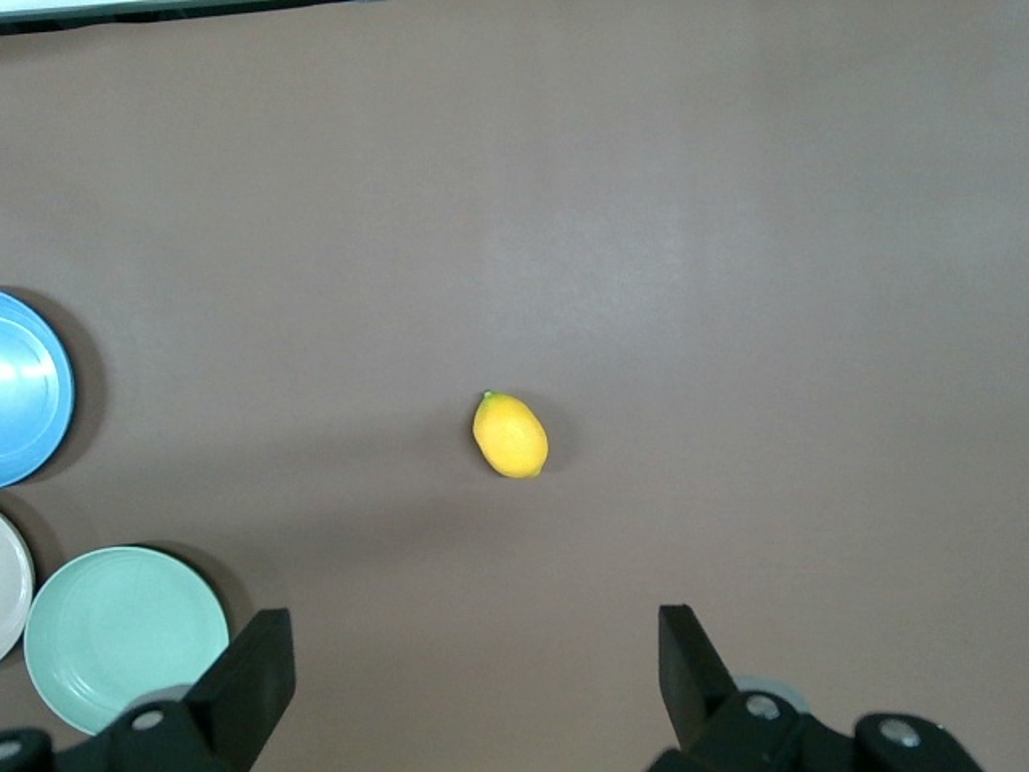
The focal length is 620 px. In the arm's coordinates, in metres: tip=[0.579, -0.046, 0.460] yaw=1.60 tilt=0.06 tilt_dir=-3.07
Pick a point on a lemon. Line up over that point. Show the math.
Lemon: pixel (510, 436)
Where the gripper would land: (504, 426)
Gap right in the picture ≈ 0.006 m
Gap up in the picture ≈ -0.009 m
Picture right, in the arm's axes = (cos(yaw), sin(yaw)) = (cos(1.60), sin(1.60)) = (-0.029, 1.000)
Picture up, in the arm's axes = (-sin(yaw), cos(yaw)) = (-1.000, -0.029)
Move = gap right · picture right + gap up · picture up = 0.006 · (-0.029, 1.000) + (-0.009) · (-1.000, -0.029) = (0.009, 0.006) m
Target = tip + move = (0.579, -0.046) + (0.009, 0.006) = (0.588, -0.040) m
Distance to move = √(0.009² + 0.006²) = 0.011 m
Already lined up (within 0.02 m)? 0.011 < 0.02, so yes
